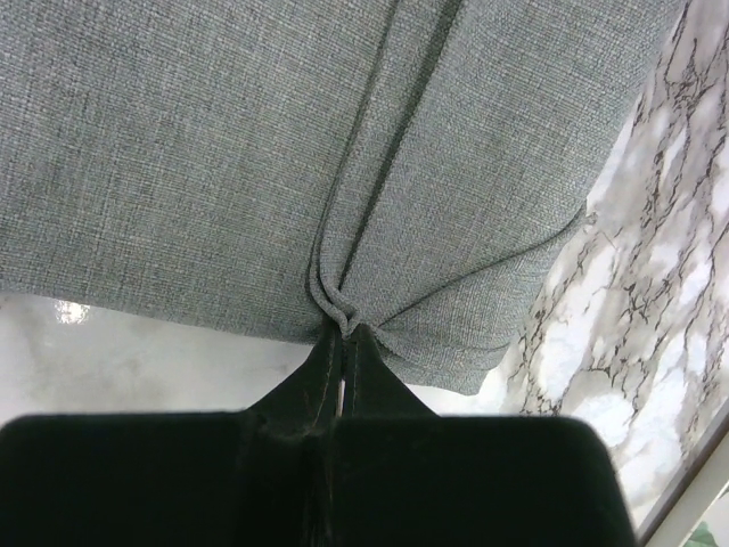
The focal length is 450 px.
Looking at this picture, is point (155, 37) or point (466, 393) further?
point (466, 393)

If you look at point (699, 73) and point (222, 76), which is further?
point (699, 73)

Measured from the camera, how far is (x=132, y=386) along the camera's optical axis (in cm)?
14.8

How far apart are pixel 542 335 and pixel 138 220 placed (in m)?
0.15

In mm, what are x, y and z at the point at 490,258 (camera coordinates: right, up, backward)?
(42, 6, -153)

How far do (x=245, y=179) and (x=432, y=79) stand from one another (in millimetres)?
61

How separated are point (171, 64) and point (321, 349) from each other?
0.08 m

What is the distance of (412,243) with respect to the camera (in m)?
0.15

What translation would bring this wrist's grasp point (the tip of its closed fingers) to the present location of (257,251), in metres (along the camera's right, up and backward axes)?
(-0.027, 0.027, 0.012)

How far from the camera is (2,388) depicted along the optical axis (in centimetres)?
13.7

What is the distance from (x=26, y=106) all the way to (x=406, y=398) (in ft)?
0.37

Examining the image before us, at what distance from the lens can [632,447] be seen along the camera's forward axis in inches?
9.26

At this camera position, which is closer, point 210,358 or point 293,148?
point 293,148

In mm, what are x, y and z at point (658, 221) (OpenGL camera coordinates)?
(116, 22, -177)

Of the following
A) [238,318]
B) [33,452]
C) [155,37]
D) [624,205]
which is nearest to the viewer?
[33,452]

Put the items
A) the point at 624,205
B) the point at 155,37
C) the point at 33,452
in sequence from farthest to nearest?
the point at 624,205 → the point at 155,37 → the point at 33,452

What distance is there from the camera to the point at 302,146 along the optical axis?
0.424 feet

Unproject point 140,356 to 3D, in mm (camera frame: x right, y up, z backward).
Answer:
(-74, -26, -144)

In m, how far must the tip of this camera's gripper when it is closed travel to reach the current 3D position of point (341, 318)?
0.006

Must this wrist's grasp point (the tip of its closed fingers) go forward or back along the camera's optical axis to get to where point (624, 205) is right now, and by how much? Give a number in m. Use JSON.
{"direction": "forward", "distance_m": 0.020}

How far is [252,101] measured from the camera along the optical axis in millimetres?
121

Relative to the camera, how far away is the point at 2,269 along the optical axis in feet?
0.39

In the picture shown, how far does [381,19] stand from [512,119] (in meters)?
0.05

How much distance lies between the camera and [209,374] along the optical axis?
0.502 feet

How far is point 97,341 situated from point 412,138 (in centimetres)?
11.6

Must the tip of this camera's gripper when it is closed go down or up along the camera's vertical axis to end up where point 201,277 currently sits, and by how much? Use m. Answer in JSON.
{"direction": "up", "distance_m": 0.019}

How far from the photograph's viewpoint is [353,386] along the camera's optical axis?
92 mm
